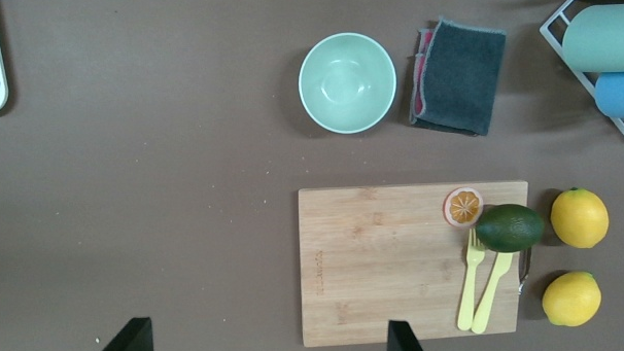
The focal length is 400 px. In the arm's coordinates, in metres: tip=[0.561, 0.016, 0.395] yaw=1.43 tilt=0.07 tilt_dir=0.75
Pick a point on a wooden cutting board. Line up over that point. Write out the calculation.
Wooden cutting board: pixel (383, 255)
Going straight down, the gripper lands at: (274, 183)
Offset right in the image ≈ 0.153 m
Offset up in the image ≈ -0.106 m
Image right, in the arm's axes = (cos(yaw), sin(yaw)) = (cos(1.43), sin(1.43)) = (0.140, 0.990)
Image up, in the arm's axes = (-sin(yaw), cos(yaw)) = (-0.990, 0.140)
Move = offset right × image right + offset up × image up = 0.153 × (0.140, 0.990) + (-0.106) × (-0.990, 0.140) = (0.126, 0.137) m
New position = tip + move = (0.561, 0.016) + (0.126, 0.137) = (0.687, 0.153) m
Length of the move = √(0.126² + 0.137²) = 0.186 m
Lined up before the move (within 0.02 m)? 0.186 ≥ 0.02, so no
